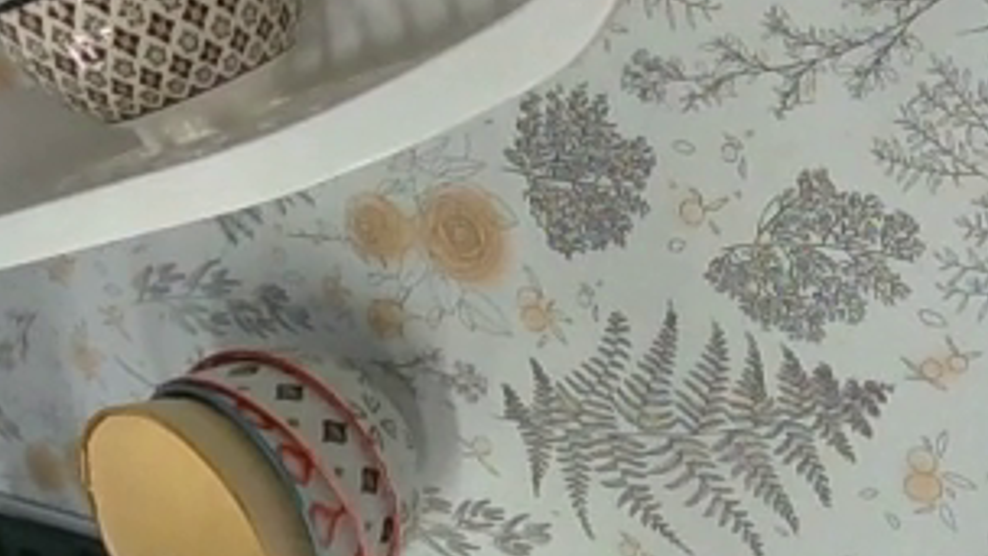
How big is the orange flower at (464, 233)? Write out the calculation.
Physical size ≈ 3.9 cm
Endpoints: (464, 186), (464, 284)
Size in the image = 284 − 186 = 98 px
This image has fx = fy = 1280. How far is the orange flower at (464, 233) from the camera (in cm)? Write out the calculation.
Depth = focal length × physical size ÷ size in the image = 1280 × 3.9 ÷ 98 = 50.9 cm
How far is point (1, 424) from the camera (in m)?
0.70
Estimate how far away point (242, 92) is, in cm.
42.5
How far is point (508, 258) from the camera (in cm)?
48.7
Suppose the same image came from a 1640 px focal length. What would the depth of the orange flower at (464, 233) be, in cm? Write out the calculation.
Depth = focal length × physical size ÷ size in the image = 1640 × 3.9 ÷ 98 = 65.3 cm
